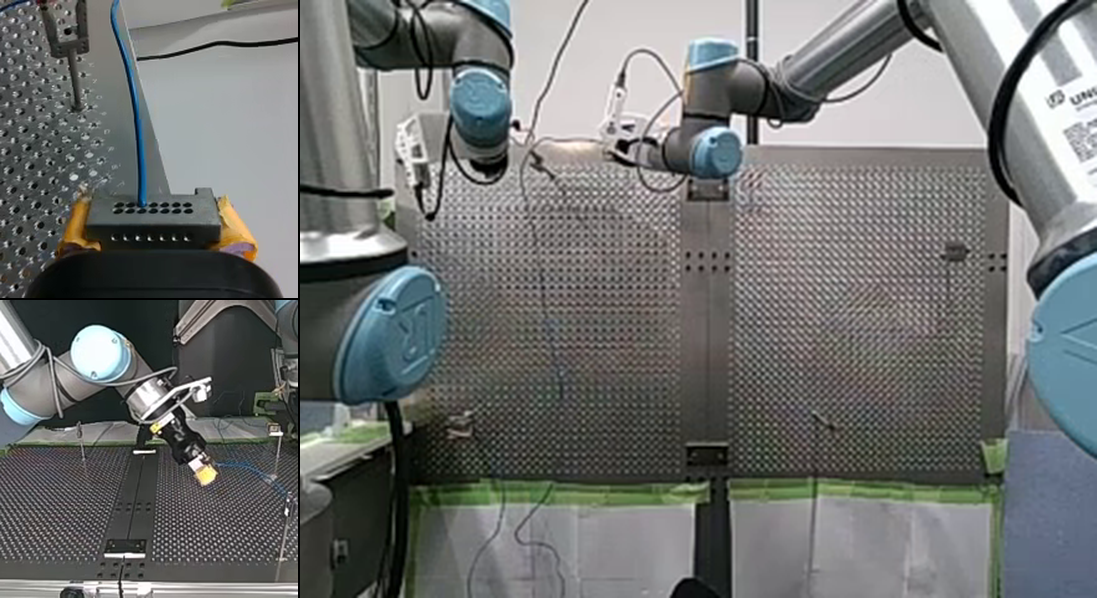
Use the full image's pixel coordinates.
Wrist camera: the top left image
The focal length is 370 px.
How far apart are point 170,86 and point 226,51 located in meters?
0.24

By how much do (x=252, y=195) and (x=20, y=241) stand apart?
2.864 feet

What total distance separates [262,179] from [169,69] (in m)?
0.46

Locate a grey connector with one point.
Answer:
(154, 215)

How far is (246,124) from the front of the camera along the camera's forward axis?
118.2 centimetres

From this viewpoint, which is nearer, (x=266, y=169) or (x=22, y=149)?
(x=22, y=149)

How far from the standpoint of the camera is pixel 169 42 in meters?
1.26

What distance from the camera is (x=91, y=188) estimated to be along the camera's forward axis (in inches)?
14.67

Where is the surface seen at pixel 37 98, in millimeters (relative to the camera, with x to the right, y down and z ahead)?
(-118, -53, 397)

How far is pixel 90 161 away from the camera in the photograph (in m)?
0.38

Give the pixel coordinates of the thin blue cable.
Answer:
(136, 106)

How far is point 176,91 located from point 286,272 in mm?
629

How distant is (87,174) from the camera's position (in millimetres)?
377

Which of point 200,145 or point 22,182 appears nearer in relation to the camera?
point 22,182

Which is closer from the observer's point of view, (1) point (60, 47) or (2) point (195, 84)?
(1) point (60, 47)

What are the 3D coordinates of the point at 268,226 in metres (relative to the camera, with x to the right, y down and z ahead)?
(0.347, 0.225, 1.083)

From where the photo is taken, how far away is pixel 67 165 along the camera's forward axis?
37.8 cm

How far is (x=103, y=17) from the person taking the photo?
1.437 feet

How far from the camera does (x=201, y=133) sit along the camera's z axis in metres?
1.16
